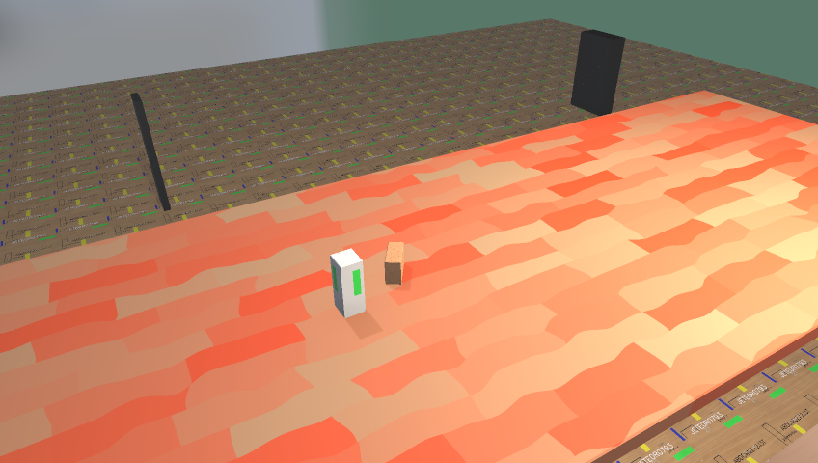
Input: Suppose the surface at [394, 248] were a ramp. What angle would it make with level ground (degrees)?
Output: 0
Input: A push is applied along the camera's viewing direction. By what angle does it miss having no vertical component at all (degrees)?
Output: 32
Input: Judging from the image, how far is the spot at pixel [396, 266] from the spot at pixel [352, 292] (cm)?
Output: 9.1
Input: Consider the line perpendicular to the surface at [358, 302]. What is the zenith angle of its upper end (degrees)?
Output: 90
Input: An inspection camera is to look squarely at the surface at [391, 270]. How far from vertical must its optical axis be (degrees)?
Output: 90
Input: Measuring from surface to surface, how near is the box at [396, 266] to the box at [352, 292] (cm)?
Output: 5.3
